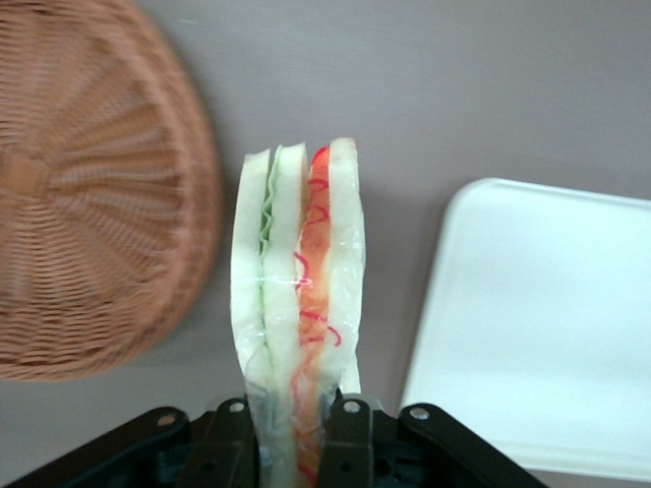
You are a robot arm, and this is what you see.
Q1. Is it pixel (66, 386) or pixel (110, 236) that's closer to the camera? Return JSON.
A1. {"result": "pixel (110, 236)"}

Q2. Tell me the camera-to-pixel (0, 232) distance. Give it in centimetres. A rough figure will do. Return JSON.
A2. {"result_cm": 30}

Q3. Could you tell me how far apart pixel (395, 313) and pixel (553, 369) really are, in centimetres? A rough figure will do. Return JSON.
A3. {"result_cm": 16}

